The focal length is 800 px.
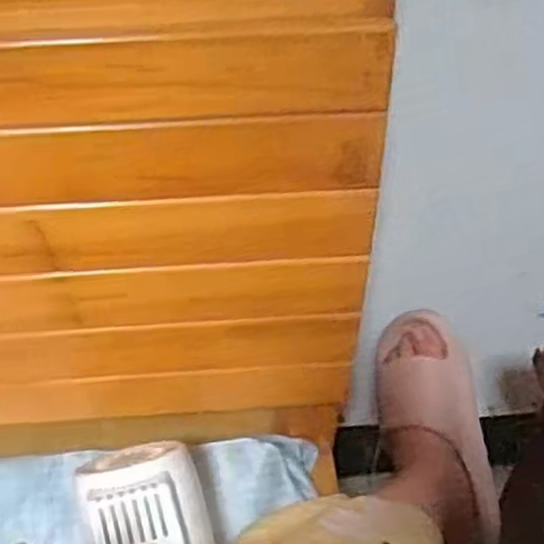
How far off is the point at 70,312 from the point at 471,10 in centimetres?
59.4

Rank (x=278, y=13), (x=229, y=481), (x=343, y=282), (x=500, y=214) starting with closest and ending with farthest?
(x=278, y=13) → (x=343, y=282) → (x=229, y=481) → (x=500, y=214)

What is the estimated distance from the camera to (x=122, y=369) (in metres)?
0.667

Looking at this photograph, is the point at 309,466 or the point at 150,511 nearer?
the point at 150,511

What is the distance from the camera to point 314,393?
703 millimetres

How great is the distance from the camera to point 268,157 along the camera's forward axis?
555 mm

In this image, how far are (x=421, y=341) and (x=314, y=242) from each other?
0.259 m

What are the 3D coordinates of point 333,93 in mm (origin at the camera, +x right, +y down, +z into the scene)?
(40, -117, 529)

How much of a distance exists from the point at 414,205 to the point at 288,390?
0.431 m

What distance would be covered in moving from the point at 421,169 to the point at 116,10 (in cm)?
56.4

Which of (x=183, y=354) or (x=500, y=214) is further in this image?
(x=500, y=214)

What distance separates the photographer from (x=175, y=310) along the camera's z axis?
2.055ft

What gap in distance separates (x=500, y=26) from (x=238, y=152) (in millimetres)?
494

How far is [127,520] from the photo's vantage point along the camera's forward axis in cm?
54.1

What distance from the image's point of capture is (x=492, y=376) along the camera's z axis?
3.498ft

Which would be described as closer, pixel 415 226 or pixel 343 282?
pixel 343 282

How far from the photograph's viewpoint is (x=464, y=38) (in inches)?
37.06

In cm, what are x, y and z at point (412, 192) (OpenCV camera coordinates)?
(17.8, -10.1, 104.1)

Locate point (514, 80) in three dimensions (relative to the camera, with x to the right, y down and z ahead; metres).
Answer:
(0.274, -0.217, 0.930)

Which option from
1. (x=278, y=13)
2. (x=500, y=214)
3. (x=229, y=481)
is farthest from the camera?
(x=500, y=214)

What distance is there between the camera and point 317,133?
1.781 ft

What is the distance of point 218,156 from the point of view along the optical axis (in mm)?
558

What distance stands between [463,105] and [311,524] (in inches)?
21.89
